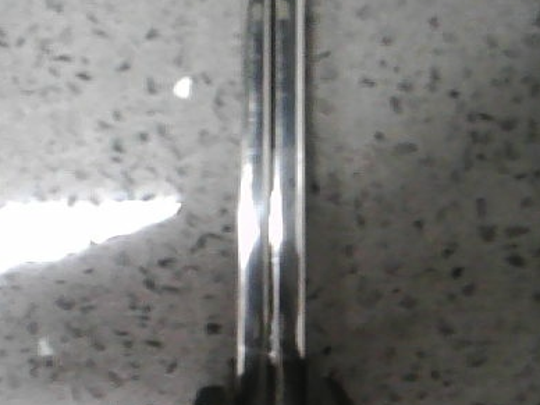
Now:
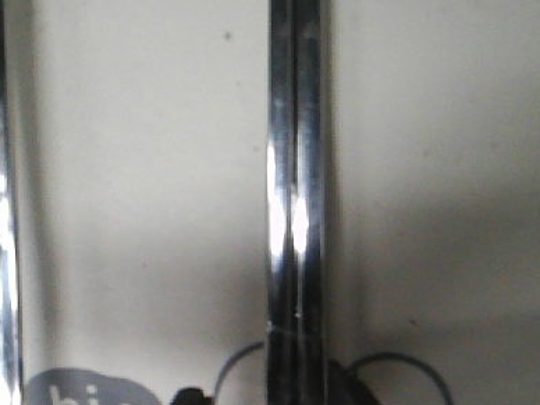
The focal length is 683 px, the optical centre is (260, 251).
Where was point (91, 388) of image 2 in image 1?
out of view
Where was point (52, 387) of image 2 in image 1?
out of view
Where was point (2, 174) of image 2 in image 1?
out of view
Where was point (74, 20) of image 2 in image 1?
out of view
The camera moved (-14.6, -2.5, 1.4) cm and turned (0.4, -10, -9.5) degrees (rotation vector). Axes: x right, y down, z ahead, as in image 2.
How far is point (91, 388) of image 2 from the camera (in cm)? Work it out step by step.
Match in image 1: out of view, so can't triangulate
Depth by eye ≈ 14.5 cm
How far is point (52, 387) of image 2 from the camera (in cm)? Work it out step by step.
Match in image 1: out of view, so can't triangulate
Depth by eye ≈ 14.7 cm
